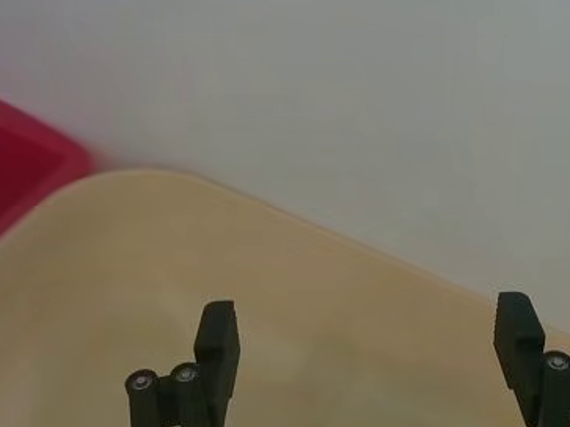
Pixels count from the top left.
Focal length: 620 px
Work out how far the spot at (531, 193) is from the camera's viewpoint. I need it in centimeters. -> ~23.6 cm
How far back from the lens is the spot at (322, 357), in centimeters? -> ~27.5 cm
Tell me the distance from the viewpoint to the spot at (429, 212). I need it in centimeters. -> ~25.7 cm
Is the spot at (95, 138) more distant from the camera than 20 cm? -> yes
